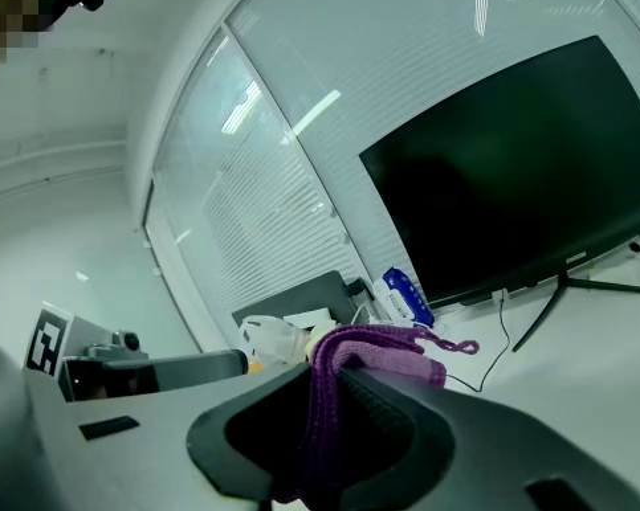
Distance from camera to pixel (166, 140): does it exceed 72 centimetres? Yep
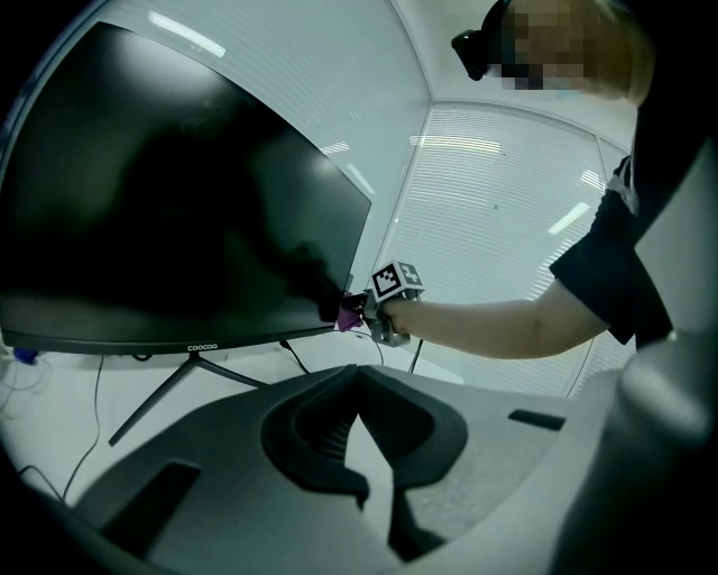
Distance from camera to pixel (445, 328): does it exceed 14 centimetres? Yep
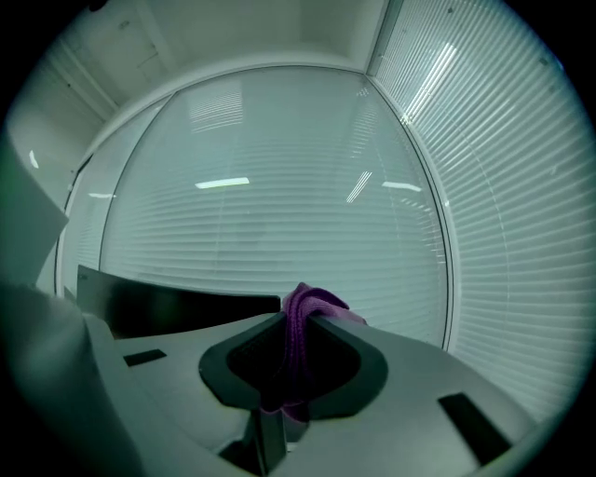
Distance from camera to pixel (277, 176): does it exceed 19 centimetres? Yep
